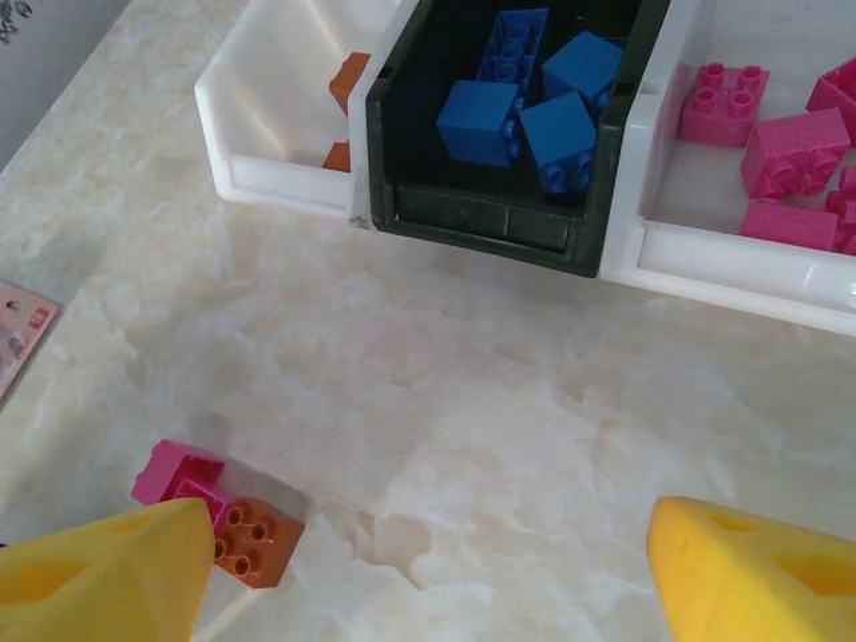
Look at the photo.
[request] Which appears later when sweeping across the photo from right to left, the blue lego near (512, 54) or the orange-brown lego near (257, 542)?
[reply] the orange-brown lego
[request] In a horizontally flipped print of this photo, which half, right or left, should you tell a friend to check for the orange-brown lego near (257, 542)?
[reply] right
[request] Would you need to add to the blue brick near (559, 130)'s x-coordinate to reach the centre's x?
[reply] no
